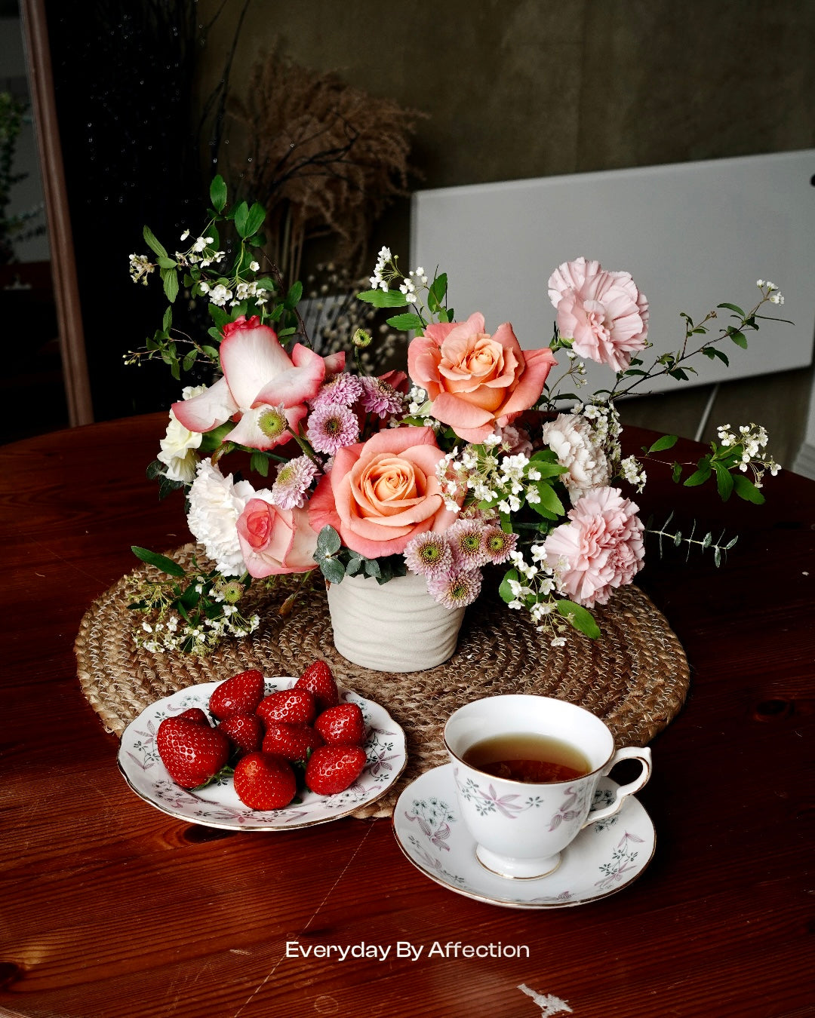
Can you estimate how wide the white teacup with floral pattern located at (524, 805) actually is?
approximately 9.4 cm

How wide does the hand have to open to take the textured vase located at (392, 623)?
approximately 8.3 cm

How far off is the white teacup with floral pattern located at (524, 805) from whoever took this picture?
approximately 80.7 cm

Can u tell how long the white floral plate located at (224, 793) is
approximately 15.5 cm

